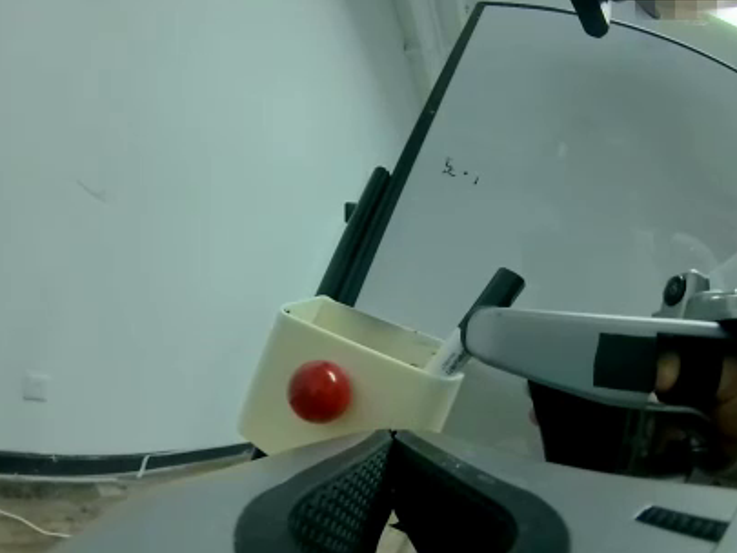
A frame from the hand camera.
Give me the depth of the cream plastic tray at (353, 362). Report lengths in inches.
The cream plastic tray at (353, 362) sits about 5.5 in away.

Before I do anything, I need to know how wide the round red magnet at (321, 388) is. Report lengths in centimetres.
Roughly 2.9 cm.

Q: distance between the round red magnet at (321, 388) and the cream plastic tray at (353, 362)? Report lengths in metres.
0.025 m

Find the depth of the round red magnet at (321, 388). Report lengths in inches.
The round red magnet at (321, 388) sits about 4.7 in away.

